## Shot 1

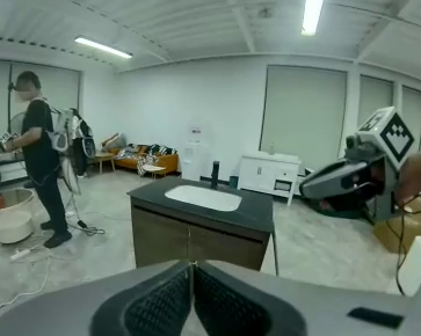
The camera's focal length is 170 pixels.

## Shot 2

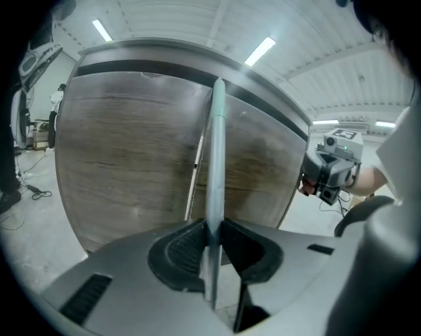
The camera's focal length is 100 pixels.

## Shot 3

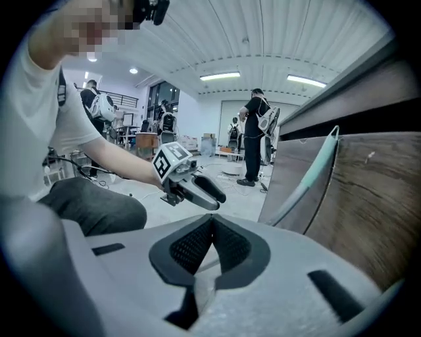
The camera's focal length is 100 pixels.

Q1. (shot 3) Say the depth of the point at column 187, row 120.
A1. It's roughly 4.99 meters from the lens.

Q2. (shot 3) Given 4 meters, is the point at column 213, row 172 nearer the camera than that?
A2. Yes.

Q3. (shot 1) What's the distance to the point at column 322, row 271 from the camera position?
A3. It's about 1.42 meters away.

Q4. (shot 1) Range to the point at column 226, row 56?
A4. Roughly 3.38 meters.

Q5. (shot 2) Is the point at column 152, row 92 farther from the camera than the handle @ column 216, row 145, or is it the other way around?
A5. The point at column 152, row 92 is the more distant one.

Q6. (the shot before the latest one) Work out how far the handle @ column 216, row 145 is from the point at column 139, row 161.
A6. The distance is about 0.16 meters.

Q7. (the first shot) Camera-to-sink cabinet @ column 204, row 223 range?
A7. About 0.82 meters.

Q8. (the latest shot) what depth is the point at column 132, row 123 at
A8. That's 2.87 meters.

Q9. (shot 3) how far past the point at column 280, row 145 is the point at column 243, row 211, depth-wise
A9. It's 0.50 meters deeper.

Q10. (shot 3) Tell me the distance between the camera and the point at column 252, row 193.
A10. Roughly 1.30 meters from the viewpoint.

